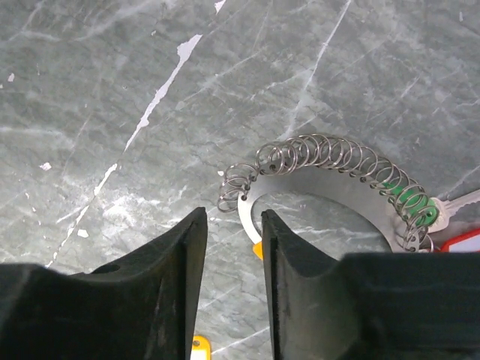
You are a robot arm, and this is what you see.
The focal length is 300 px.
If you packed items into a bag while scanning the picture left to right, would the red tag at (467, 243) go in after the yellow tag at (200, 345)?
yes
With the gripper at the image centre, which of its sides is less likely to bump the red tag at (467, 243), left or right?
left
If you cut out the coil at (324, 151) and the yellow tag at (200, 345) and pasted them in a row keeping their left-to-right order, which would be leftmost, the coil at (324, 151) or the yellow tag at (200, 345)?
the yellow tag
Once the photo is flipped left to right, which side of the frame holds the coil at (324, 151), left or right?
left
